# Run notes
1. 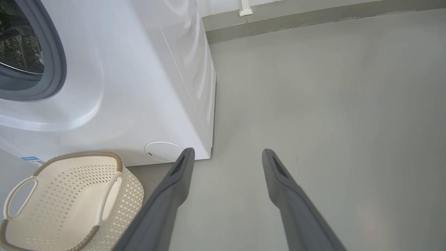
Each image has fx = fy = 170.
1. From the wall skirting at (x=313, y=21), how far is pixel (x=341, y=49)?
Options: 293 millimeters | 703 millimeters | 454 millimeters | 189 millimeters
293 millimeters
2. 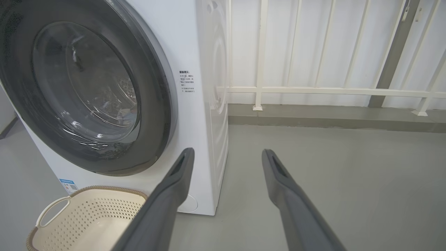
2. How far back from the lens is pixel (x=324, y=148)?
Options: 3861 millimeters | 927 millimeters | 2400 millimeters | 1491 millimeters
927 millimeters
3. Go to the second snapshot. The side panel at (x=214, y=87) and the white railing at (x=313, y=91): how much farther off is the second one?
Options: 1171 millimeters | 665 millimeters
665 millimeters
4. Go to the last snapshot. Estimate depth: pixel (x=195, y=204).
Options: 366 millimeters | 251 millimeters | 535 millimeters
535 millimeters
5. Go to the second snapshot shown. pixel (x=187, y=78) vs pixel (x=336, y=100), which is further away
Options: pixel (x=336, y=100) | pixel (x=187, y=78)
pixel (x=336, y=100)
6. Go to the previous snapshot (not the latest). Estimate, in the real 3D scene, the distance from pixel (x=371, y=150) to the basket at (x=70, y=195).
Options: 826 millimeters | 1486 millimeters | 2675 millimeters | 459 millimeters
826 millimeters
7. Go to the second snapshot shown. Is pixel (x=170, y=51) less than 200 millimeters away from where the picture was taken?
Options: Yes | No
No
